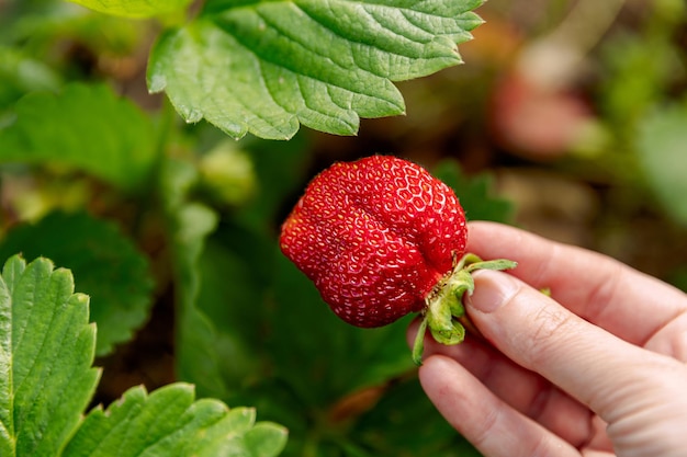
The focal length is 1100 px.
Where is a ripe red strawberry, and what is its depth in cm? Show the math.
Pixel: (385, 246)
Opposite edges: (306, 189), (473, 327)
Span in the image = sqrt((473 - 306)**2 + (327 - 189)**2) = 217 px
Real span ~ 5.0 cm
Depth = focal length * real span / span in the image = 1100 * 5.0 / 217 = 25.3 cm
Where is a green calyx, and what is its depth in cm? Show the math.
Pixel: (452, 304)
Opposite edges: (413, 361), (482, 260)
Span in the image = sqrt((482 - 413)**2 + (361 - 260)**2) = 122 px
Real span ~ 2.8 cm
Depth = focal length * real span / span in the image = 1100 * 2.8 / 122 = 25.2 cm
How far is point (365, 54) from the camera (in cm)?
26.2
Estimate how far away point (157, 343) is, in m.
0.374
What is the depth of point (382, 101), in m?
0.255
